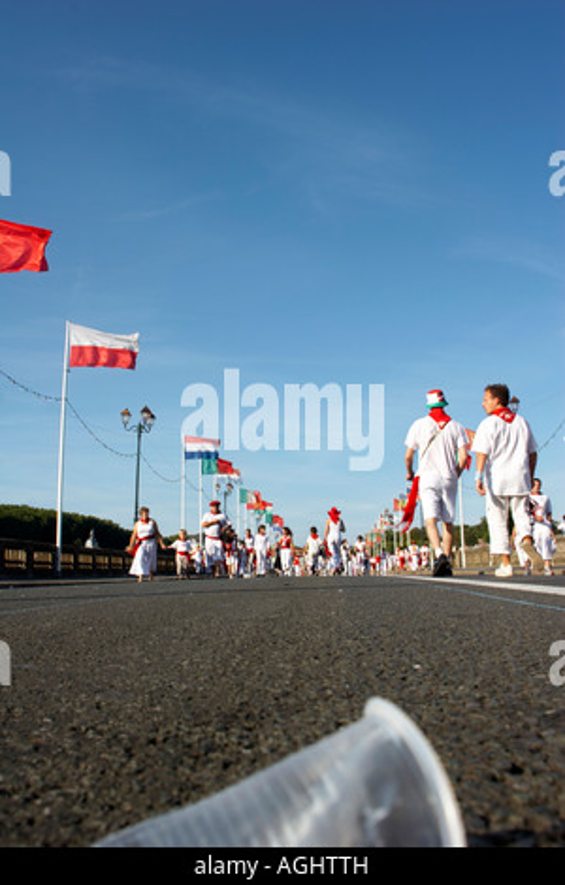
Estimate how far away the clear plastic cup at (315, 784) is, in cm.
82.6
